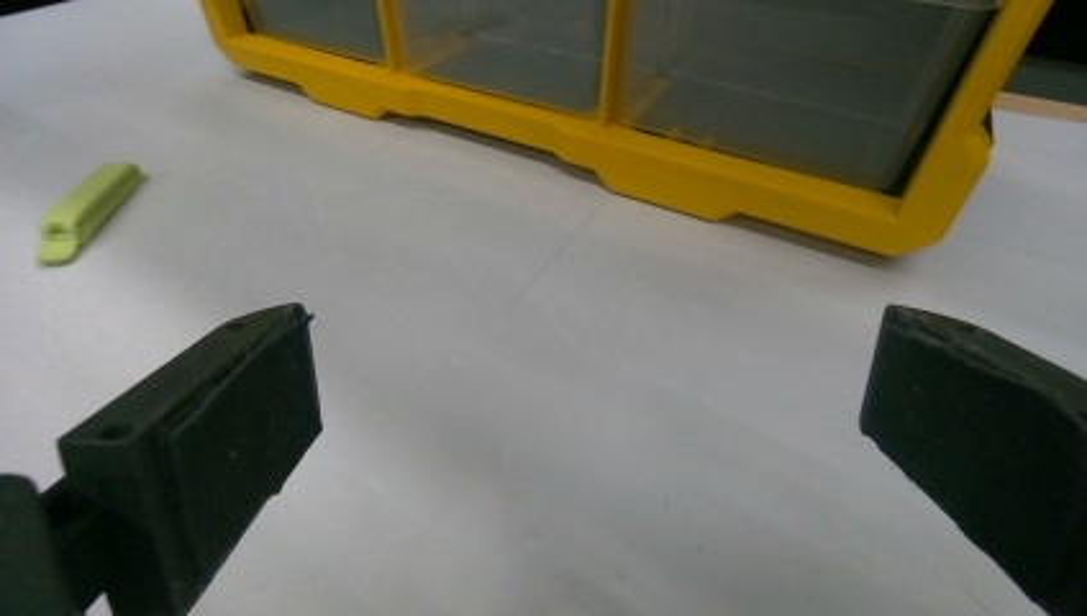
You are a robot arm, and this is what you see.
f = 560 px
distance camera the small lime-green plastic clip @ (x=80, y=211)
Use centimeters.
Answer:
22.1
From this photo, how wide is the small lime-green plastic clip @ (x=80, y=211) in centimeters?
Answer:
1.7
